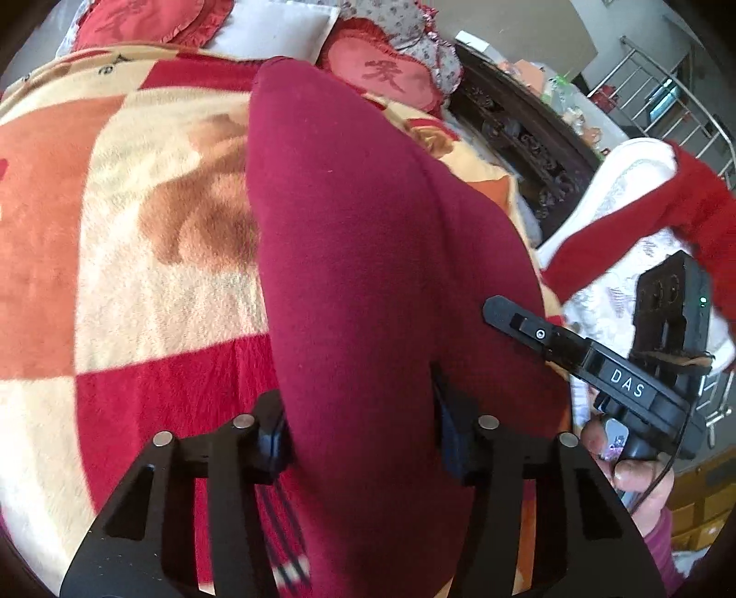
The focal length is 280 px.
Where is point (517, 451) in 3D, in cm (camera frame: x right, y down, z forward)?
(4.4, 4.2, 6.4)

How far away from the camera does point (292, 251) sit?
0.309ft

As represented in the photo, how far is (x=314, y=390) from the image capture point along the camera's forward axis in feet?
0.28

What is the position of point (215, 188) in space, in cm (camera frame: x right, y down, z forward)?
(-9.4, -7.2, 15.3)

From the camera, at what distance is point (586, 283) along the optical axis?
1.395 feet

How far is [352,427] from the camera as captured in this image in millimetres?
83

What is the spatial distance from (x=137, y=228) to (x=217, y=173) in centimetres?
6.3

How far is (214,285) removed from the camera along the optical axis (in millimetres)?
146

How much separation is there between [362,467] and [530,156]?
112.0 cm

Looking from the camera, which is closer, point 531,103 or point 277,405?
point 277,405

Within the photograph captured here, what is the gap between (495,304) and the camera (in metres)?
0.15

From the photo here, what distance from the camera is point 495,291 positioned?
16.7 cm

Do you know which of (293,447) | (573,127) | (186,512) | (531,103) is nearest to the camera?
(186,512)

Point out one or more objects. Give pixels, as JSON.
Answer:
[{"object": "maroon garment", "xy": [368, 276]}]

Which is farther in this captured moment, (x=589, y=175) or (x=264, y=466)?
(x=589, y=175)

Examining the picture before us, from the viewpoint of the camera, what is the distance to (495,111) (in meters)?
0.87

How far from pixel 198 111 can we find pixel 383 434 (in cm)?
25.2

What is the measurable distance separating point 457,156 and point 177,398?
529mm
